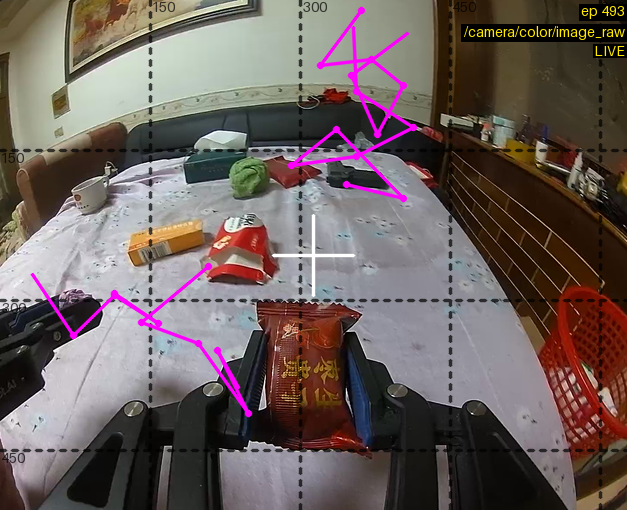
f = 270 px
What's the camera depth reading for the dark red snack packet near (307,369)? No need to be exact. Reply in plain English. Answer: Estimated at 4 inches.
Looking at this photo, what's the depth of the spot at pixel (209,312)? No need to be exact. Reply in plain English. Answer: Somewhere near 9 inches.
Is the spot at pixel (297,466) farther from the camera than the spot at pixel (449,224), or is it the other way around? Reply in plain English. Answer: It's the spot at pixel (449,224).
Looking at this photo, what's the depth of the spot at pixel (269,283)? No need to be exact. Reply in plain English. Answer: I'd say 11 inches.
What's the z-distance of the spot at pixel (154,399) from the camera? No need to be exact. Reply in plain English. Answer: It's about 6 inches away.
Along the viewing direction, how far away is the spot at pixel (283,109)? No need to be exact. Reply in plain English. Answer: Its depth is about 56 inches.
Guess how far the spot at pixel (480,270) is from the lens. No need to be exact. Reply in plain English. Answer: That's 11 inches.
